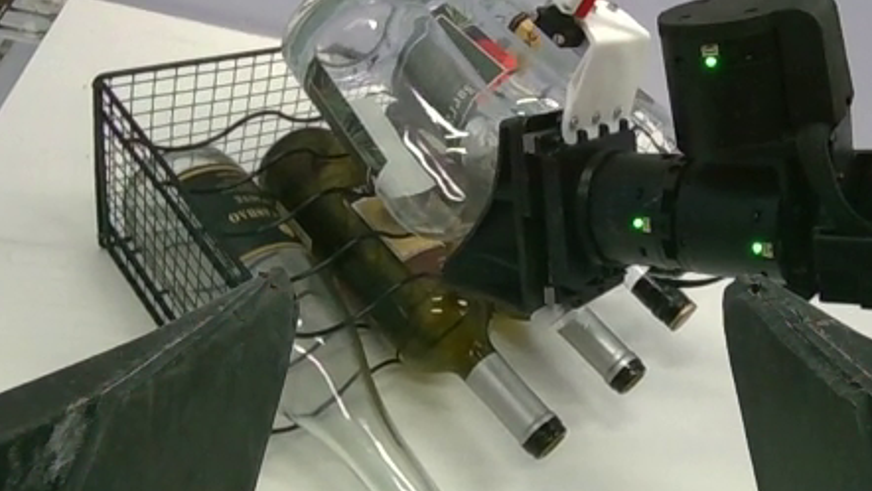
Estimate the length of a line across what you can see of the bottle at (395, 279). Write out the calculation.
True size ≈ 28.8 cm
Edge pixels: (277, 145), (548, 452)
Size in pixels = √((548 − 277)² + (452 − 145)²) = 409 px
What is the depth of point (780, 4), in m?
0.28
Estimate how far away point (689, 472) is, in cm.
56.9
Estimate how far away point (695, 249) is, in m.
0.33
